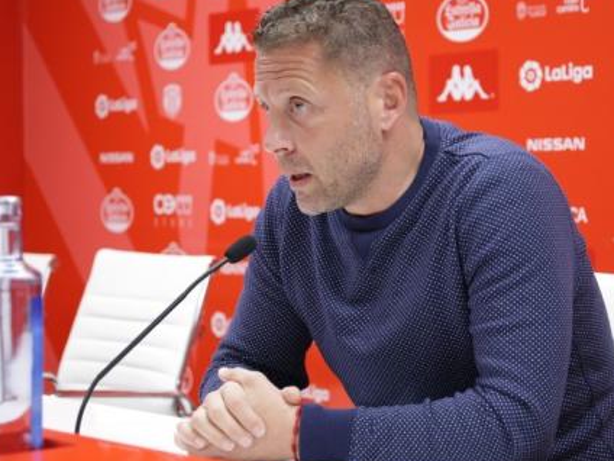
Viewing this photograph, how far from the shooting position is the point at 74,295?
5523 millimetres

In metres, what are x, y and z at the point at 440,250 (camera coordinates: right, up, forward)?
(0.21, -0.03, 1.75)

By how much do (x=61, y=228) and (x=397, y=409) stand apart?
4.31m

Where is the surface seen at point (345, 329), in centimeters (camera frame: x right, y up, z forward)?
(6, -16, 185)

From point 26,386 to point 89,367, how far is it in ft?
7.00

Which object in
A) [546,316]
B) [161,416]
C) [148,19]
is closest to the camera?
[546,316]

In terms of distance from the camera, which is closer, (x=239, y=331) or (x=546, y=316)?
(x=546, y=316)

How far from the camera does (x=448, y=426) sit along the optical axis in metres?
1.51

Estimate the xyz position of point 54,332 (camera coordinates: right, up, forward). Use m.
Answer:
(-1.25, -0.50, 5.64)

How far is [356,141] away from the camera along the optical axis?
1.79 meters

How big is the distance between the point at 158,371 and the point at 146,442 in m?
1.52

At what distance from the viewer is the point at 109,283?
347 cm

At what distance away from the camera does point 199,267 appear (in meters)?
3.22

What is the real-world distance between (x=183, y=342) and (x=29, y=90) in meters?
3.02

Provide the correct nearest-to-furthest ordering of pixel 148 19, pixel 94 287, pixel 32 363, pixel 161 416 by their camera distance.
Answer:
1. pixel 32 363
2. pixel 161 416
3. pixel 94 287
4. pixel 148 19

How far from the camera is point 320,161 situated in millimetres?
1770

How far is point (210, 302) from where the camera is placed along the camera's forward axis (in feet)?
16.3

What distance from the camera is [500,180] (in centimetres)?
172

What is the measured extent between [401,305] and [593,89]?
2.12 metres

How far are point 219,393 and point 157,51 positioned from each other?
3790 millimetres

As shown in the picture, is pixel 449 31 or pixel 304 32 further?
pixel 449 31

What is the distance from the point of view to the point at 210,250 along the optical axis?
4961mm

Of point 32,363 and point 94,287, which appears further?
point 94,287
